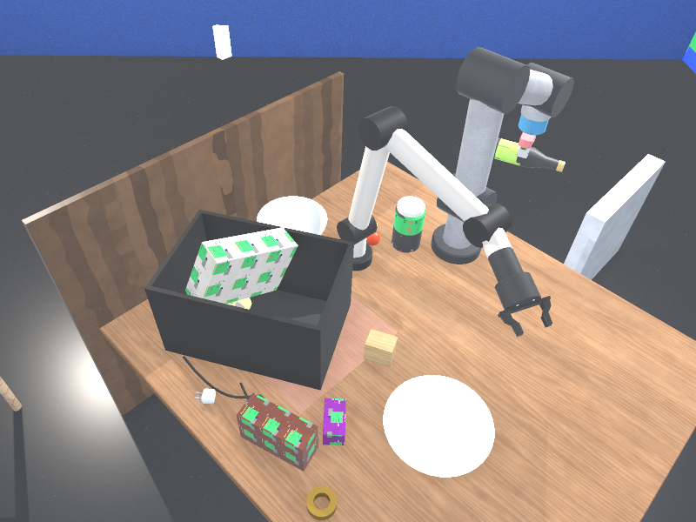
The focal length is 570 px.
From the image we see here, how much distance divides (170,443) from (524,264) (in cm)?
125.1

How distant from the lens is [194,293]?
1231mm

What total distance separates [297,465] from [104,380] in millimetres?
907

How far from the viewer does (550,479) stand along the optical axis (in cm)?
114.7

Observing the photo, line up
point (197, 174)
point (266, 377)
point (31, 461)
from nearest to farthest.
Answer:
point (266, 377), point (197, 174), point (31, 461)

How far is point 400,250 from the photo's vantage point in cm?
157.3

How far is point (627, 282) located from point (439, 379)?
1527 mm

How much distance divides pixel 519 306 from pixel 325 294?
493 millimetres

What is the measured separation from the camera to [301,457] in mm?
1098

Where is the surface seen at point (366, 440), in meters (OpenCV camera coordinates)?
(0.039, 0.377, 1.193)

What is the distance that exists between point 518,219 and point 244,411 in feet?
6.327

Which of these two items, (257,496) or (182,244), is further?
(182,244)

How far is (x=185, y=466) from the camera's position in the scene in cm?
181.0

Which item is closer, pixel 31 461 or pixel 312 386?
pixel 312 386

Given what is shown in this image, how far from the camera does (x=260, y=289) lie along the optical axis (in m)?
1.328

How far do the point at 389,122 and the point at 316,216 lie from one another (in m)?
0.509

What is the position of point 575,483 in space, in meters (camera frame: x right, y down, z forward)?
(0.458, 0.447, 1.144)

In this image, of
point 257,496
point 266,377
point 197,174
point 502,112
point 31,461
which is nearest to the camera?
point 257,496

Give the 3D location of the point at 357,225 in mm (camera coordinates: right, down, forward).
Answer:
(23, -88, 1425)

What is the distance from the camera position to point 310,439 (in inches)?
43.10

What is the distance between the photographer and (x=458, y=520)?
108.6 centimetres

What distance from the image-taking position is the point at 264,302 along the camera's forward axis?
1.439m

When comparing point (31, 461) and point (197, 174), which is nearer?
point (197, 174)
